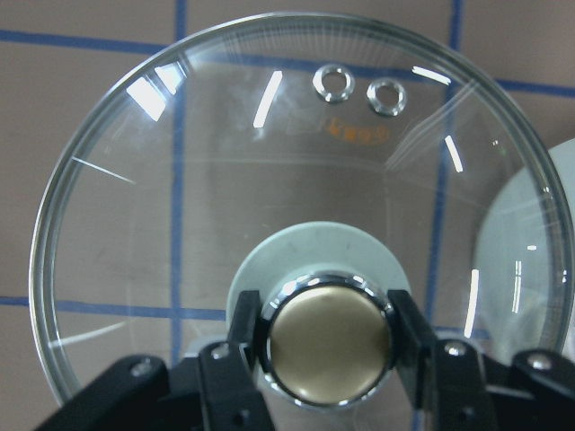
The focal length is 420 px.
- camera depth of the surface at column 33, row 318 (cm): 17.9
- nearest pick (the surface at column 382, row 184, the surface at column 304, row 238): surface at column 304, row 238
- more distant: the surface at column 36, row 150 or the surface at column 41, row 341: surface at column 36, row 150
- depth of the surface at column 550, row 314 (cm): 21.3
- camera depth of the surface at column 152, row 13 (cm): 38.3
- the surface at column 152, row 13 → the surface at column 550, row 314 length (cm): 38.9
- 3D dist the surface at column 36, row 150 to the surface at column 304, row 238 (cm): 35.1
